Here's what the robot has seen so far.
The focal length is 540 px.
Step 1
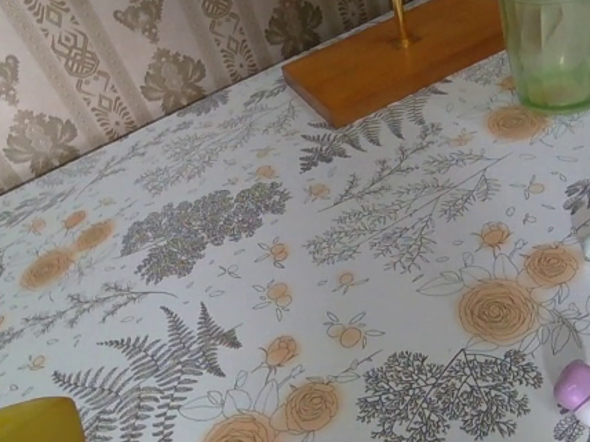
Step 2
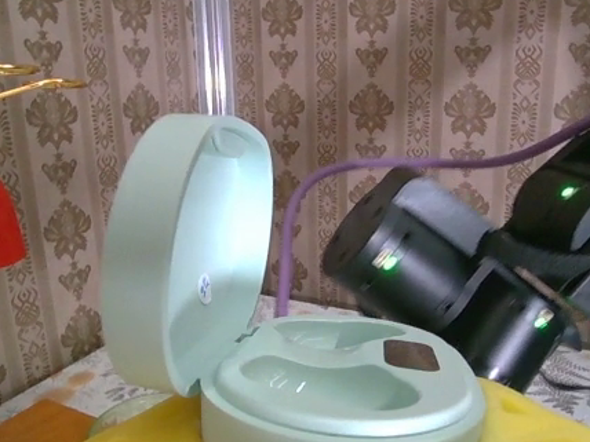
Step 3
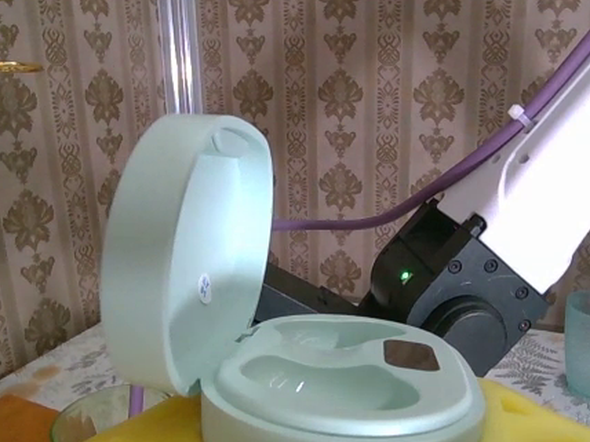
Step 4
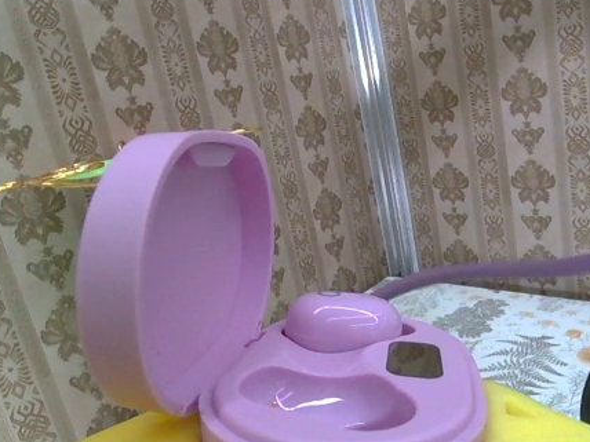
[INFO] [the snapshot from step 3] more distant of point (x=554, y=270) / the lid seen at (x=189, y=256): point (x=554, y=270)
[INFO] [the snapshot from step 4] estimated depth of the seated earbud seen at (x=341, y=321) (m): 0.09
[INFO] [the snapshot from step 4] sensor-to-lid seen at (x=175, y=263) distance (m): 0.08
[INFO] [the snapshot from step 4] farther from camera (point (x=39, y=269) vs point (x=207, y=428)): point (x=39, y=269)
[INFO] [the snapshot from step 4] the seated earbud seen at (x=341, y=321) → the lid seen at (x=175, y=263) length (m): 0.03
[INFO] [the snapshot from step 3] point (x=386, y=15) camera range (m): 0.71
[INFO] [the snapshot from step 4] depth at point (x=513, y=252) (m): 0.84
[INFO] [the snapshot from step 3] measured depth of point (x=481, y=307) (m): 0.23
